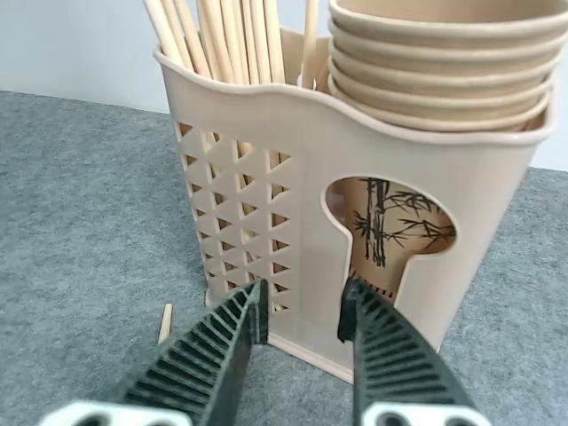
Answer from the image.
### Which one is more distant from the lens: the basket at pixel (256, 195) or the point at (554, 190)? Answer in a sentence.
From the camera's viewpoint, the farther of the basket at pixel (256, 195) and the point at (554, 190) is the point at (554, 190).

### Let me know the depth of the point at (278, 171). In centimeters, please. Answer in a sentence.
The point at (278, 171) lies at roughly 16 centimeters from the camera.

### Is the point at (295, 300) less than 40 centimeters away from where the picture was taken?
yes

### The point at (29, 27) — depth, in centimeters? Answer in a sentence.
The point at (29, 27) appears at a camera distance of 46 centimeters.

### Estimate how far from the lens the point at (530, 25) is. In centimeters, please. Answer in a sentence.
The point at (530, 25) appears at a camera distance of 10 centimeters.

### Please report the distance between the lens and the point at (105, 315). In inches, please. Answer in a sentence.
The distance between the lens and the point at (105, 315) is 10 inches.

